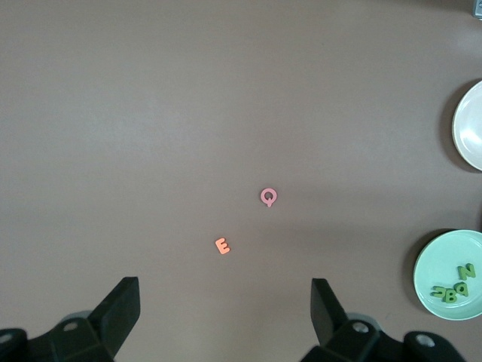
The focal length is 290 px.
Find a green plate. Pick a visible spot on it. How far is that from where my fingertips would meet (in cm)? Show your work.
Where the fingertips would meet: pixel (225, 294), depth: about 16.4 cm
Green plate: pixel (457, 248), depth: about 63.2 cm
Forward = object depth - fingertip depth = 63.2 - 16.4 = 46.8 cm
Right of the fingertips: about 47.8 cm
Down from the fingertips: about 7.8 cm
Distance = sqrt(forward^2 + right^2 + down^2) = sqrt(46.8^2 + 47.8^2 + 7.8^2) = 67.3 cm
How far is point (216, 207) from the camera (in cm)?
61.8
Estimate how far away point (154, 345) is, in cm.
64.5
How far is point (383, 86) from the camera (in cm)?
60.1
